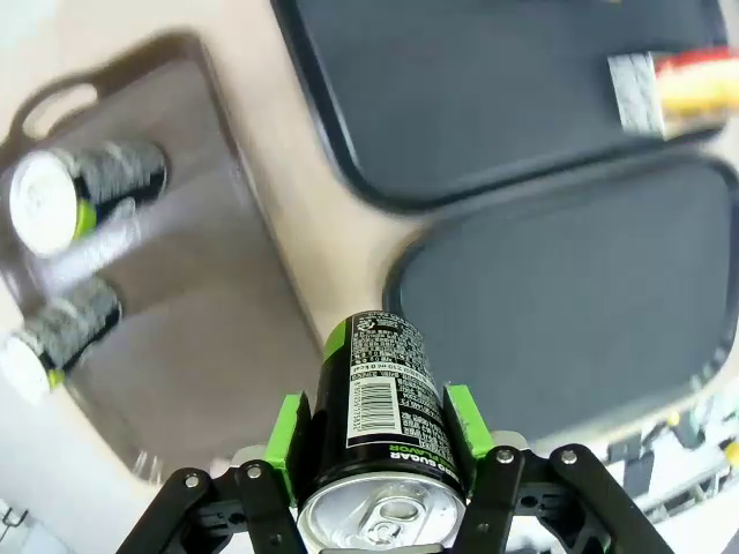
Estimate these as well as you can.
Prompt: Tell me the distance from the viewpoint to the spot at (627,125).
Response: The depth of the spot at (627,125) is 24.4 cm.

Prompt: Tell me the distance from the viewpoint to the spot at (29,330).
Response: The depth of the spot at (29,330) is 21.0 cm.

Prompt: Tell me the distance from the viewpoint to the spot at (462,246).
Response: The depth of the spot at (462,246) is 29.5 cm.

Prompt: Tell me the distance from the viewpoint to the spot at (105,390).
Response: The depth of the spot at (105,390) is 36.1 cm.

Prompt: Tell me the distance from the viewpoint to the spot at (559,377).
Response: The depth of the spot at (559,377) is 35.3 cm.

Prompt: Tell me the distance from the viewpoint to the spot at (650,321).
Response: The depth of the spot at (650,321) is 32.8 cm.

